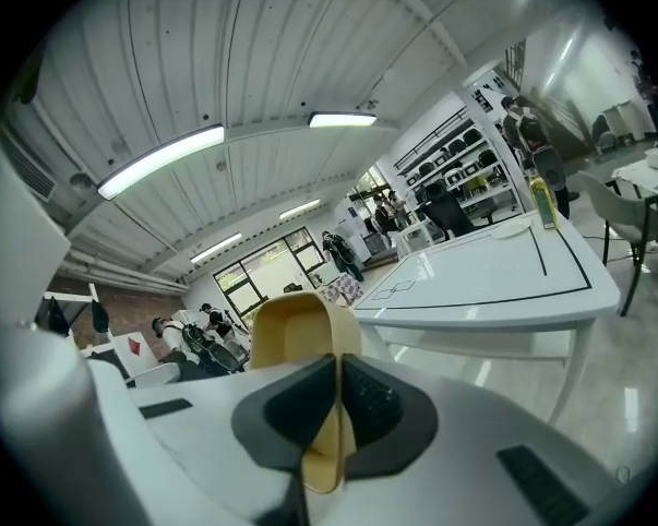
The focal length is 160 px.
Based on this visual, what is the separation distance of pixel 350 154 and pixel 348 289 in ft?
10.93

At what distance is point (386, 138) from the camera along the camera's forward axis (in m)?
3.38

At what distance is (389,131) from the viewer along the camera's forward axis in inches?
126.64

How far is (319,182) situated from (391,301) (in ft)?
14.37

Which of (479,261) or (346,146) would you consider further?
(346,146)

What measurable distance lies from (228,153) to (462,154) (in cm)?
369.5

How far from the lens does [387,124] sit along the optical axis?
2.84 m

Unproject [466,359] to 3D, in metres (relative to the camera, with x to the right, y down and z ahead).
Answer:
(0.933, 0.652, 0.802)

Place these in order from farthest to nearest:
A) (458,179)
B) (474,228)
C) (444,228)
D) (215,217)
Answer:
(215,217) > (458,179) > (444,228) > (474,228)

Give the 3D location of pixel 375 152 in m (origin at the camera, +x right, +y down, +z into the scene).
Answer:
(1.197, -2.936, 3.810)

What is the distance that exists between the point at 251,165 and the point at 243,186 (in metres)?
0.49

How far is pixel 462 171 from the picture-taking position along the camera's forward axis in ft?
7.46

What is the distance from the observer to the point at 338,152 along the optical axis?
10.925 feet

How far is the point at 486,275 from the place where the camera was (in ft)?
1.07

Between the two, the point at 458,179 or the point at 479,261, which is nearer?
the point at 479,261

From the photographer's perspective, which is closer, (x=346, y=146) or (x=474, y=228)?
(x=474, y=228)

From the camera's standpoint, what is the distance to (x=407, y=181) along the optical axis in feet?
10.76

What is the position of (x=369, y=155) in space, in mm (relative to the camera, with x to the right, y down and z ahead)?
(1063, -2943, 3993)

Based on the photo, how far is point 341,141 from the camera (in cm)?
298.0

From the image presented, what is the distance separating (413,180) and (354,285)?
8.910 feet

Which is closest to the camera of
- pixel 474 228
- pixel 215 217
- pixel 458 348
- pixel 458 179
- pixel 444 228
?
pixel 458 348

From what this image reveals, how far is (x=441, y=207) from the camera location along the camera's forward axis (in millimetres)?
1392

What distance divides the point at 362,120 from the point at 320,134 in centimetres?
79.0
